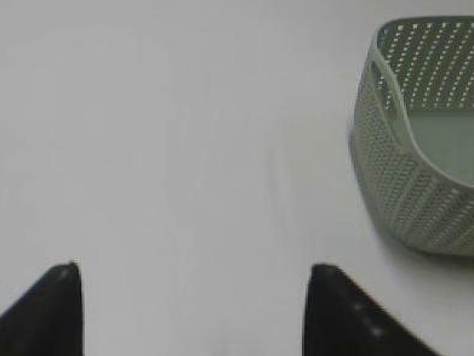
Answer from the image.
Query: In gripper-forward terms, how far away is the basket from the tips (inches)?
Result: 11.9 in.
